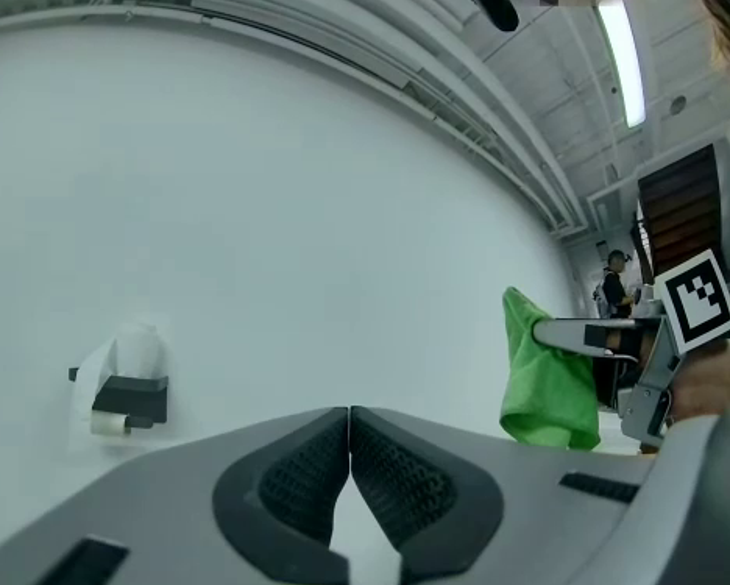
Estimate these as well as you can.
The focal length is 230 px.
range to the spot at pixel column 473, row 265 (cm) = 112.4
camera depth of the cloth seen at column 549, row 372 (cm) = 23.0
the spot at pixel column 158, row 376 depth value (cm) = 37.8
